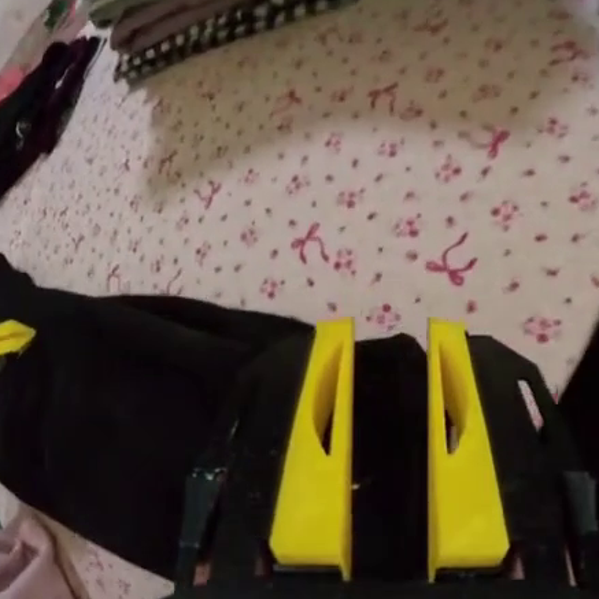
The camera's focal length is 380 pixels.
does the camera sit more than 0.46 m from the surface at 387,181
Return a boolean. false
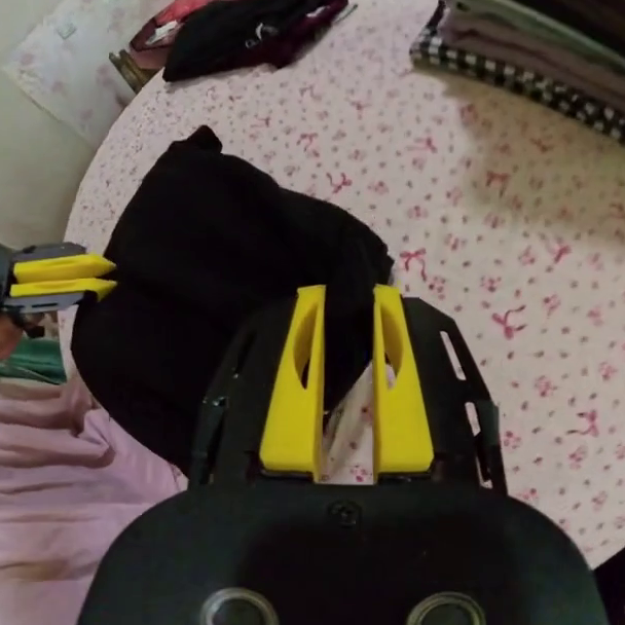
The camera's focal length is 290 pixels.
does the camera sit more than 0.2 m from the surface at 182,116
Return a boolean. true
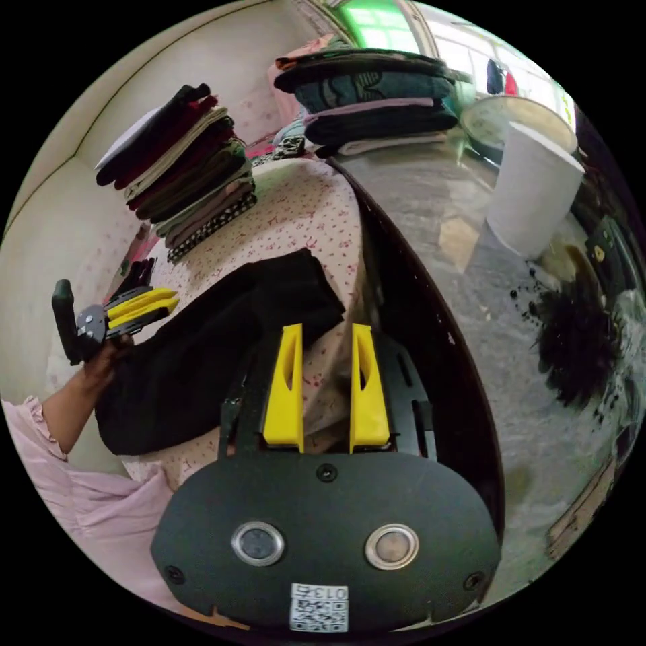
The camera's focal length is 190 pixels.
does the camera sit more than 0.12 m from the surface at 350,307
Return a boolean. true
